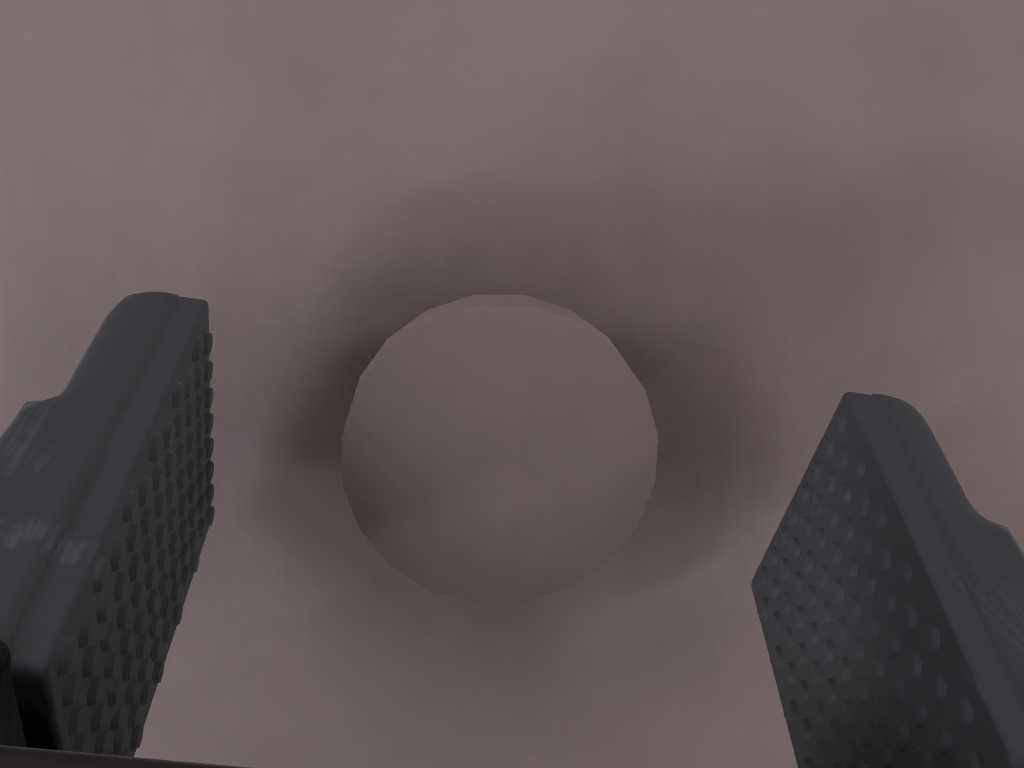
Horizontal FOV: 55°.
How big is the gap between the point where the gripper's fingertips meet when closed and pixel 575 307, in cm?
2.8

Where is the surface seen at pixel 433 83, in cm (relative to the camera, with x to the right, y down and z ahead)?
(-1.1, -4.2, 13.6)

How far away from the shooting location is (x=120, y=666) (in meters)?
0.097

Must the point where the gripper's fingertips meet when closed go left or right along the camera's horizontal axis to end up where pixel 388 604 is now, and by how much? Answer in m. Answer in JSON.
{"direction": "left", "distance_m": 0.020}

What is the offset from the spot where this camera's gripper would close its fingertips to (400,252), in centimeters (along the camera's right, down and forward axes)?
(-1.6, -2.9, 1.1)

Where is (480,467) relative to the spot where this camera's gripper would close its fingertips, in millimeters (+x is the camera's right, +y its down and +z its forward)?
(-4, 0, -10)

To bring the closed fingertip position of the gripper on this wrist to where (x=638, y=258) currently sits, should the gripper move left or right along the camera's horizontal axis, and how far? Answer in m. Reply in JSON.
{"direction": "right", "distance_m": 0.019}

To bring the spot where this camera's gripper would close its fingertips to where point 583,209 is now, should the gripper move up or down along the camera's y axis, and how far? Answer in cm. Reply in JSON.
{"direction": "up", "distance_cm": 3.5}

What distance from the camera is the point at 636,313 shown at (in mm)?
147

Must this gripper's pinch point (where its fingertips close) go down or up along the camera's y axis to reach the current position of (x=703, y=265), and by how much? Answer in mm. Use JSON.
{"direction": "up", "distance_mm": 28}

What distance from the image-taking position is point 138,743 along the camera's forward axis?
10.7cm

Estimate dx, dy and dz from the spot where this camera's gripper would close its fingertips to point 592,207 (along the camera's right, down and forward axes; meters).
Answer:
(0.012, -0.036, 0.011)

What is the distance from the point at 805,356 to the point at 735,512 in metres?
0.028

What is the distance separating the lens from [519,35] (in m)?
0.136

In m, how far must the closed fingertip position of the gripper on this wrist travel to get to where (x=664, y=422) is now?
0.032

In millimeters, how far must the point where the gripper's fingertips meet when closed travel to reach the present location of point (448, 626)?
43

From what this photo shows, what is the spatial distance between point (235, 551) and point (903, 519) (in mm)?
99

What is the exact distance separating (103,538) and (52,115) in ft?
0.251

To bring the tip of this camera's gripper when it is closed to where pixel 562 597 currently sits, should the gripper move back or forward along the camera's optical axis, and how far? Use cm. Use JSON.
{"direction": "forward", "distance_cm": 2.9}

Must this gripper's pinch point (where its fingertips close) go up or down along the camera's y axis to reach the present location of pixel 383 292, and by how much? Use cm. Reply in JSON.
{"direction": "up", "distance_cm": 2.3}
